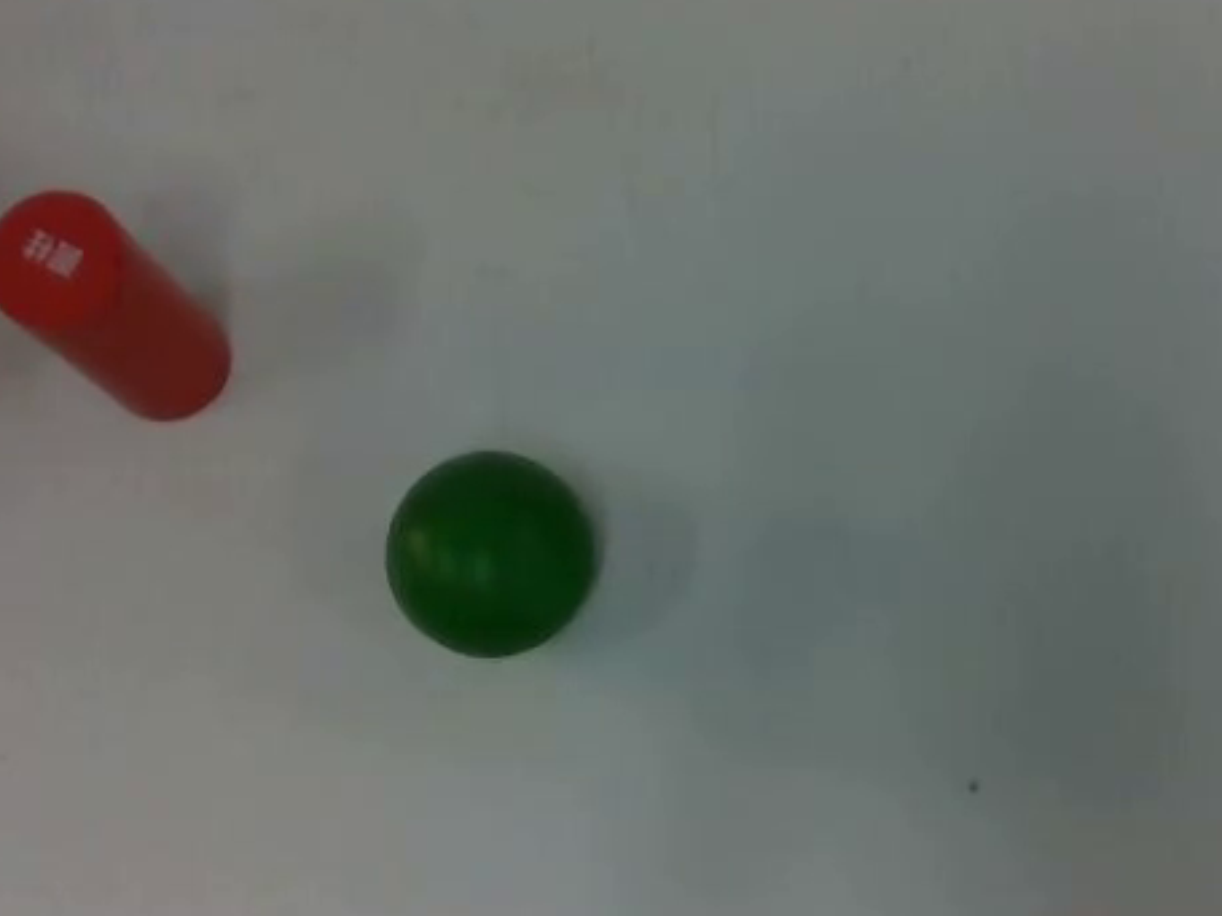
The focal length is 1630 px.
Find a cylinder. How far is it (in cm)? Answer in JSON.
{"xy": [111, 307], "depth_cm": 33.3}
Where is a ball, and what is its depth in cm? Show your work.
Location: (492, 552)
Opposite edges: (418, 627), (565, 481)
Apparent span = sqrt((565 - 418)^2 + (627 - 481)^2) = 207 px
True span: about 4.4 cm
Depth = focal length * true span / apparent span = 1630 * 4.4 / 207 = 34.6 cm
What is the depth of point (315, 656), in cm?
37.2
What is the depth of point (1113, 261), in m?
0.391
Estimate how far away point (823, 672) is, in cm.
36.9
